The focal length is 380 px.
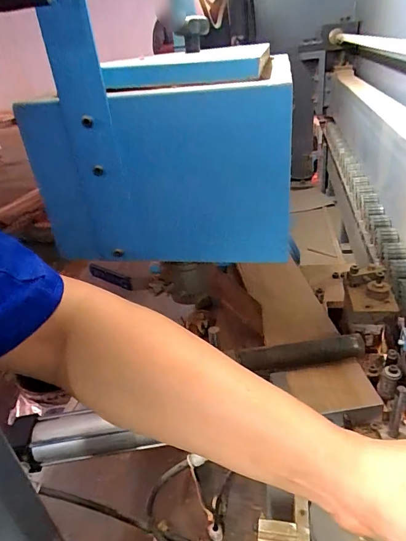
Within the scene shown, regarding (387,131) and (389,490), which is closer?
(389,490)

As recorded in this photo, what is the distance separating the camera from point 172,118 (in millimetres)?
368

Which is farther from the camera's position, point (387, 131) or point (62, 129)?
point (387, 131)

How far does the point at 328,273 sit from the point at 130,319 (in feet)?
1.700

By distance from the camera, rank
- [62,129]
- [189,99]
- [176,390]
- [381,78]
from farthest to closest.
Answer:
[381,78] → [62,129] → [189,99] → [176,390]

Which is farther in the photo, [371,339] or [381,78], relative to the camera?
[381,78]

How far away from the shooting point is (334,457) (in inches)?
9.71

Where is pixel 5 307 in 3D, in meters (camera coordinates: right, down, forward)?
(-0.143, 0.027, 0.277)

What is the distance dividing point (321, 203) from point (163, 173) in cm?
121.2

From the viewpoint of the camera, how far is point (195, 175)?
39.8 cm

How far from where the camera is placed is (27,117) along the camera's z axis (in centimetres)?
40.5

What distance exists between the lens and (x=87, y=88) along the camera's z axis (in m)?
0.371

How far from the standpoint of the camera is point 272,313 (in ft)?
2.125

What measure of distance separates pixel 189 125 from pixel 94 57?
0.106m

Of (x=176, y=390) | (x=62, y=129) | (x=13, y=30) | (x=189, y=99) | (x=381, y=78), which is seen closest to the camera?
(x=176, y=390)

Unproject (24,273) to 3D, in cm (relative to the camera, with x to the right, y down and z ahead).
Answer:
(-13.4, 0.3, 28.5)

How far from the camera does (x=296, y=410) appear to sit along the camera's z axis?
27.2 cm

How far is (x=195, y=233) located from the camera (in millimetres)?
430

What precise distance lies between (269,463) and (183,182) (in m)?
0.275

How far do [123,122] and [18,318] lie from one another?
0.711 ft

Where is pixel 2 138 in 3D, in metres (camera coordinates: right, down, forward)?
(-0.332, -0.219, 0.631)

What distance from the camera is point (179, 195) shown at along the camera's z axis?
16.30 inches

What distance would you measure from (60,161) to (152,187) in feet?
0.342
